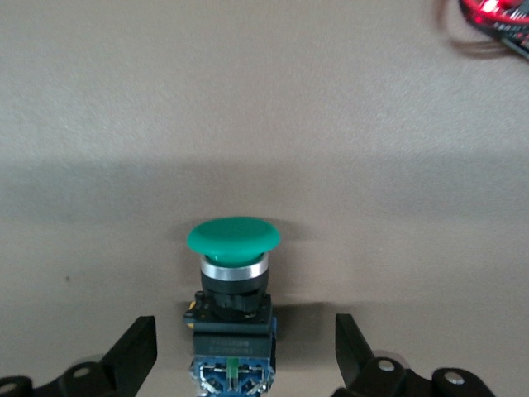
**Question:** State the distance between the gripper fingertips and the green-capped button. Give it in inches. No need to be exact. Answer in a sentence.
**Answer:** I'd put it at 2 inches.

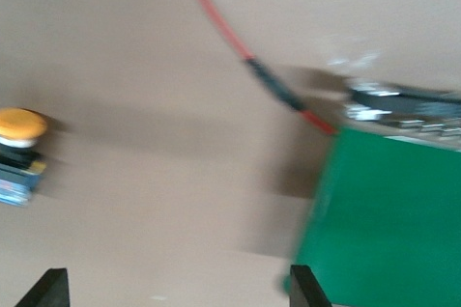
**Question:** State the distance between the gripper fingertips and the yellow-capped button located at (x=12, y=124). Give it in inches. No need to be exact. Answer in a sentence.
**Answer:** I'd put it at 8 inches.

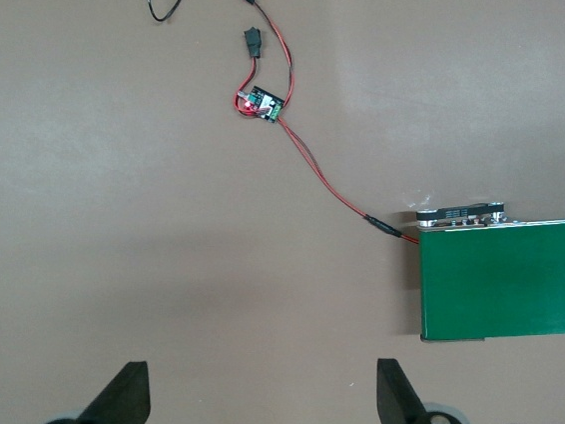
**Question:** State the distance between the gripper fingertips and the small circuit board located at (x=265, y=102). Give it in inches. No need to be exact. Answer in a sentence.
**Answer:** I'd put it at 18 inches.

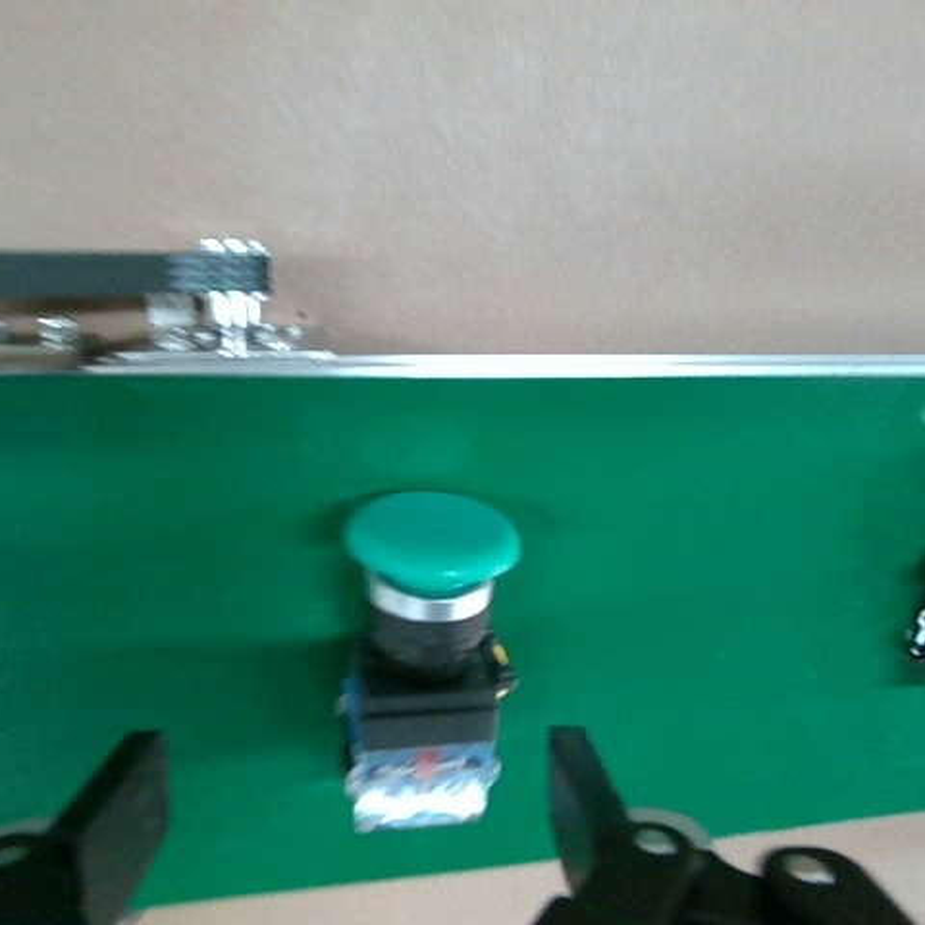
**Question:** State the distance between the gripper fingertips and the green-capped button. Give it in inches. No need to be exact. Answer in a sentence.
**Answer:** I'd put it at 2 inches.

